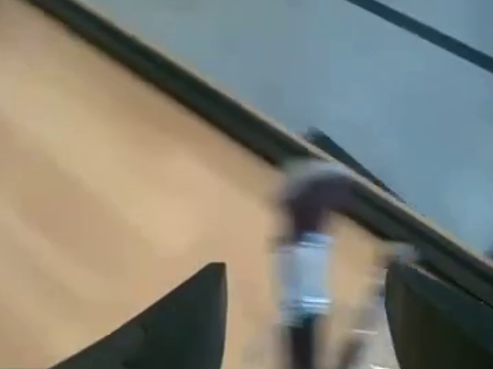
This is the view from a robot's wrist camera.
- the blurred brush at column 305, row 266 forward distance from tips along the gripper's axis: 3.1 in.
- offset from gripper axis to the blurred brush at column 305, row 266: Right: 0.4 in; down: 1.3 in.
